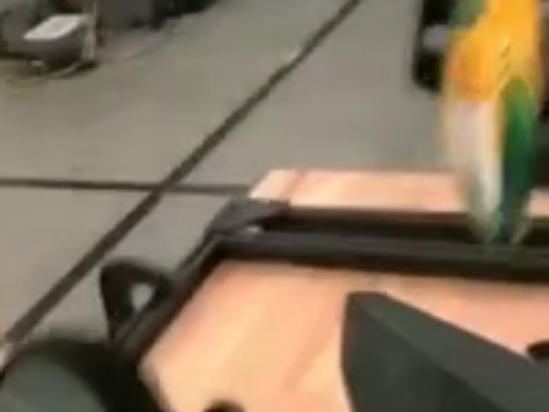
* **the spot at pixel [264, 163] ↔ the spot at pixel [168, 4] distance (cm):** 227.0
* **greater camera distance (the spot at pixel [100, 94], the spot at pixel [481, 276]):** spot at pixel [100, 94]
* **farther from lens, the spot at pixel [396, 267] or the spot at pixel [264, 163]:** spot at pixel [264, 163]
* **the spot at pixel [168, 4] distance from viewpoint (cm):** 502.9
